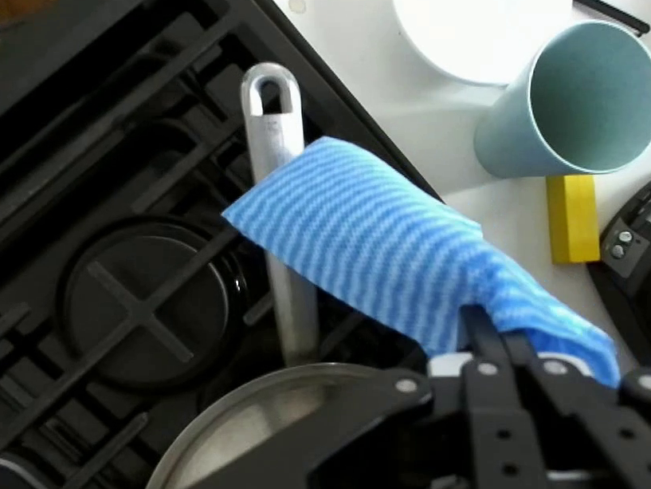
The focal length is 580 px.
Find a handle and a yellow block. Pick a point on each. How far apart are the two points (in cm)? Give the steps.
Handle: at (296, 314), depth ≈ 30.7 cm
Yellow block: at (573, 219), depth ≈ 44.1 cm
Difference in the image plane ≈ 19.9 cm
Depth difference = 44.1 − 30.7 = 13.4 cm
Straight-line distance = √(difference in the image plane² + depth difference²) = √(19.9² + 13.4²) = 24.0 cm
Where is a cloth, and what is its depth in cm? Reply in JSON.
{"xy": [363, 235], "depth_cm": 19.0}
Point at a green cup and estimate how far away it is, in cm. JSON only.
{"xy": [506, 140], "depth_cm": 38.9}
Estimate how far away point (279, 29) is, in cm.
42.3
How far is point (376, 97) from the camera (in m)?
0.442
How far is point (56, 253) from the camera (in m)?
0.415
